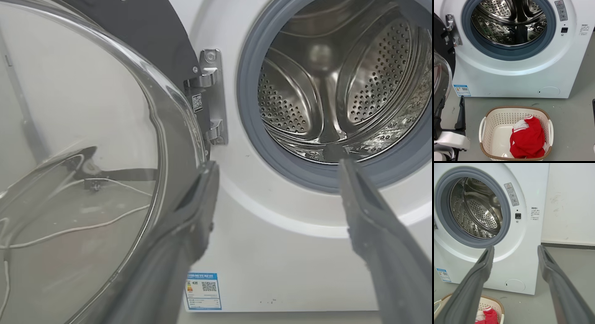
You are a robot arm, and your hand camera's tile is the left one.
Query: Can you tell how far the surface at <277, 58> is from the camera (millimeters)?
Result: 759mm
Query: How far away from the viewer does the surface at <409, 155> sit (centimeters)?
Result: 44cm
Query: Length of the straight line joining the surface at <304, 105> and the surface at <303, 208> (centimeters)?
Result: 38cm
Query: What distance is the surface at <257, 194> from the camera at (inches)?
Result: 21in
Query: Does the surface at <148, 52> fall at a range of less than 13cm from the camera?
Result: no
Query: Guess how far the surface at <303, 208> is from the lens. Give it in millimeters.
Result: 518mm
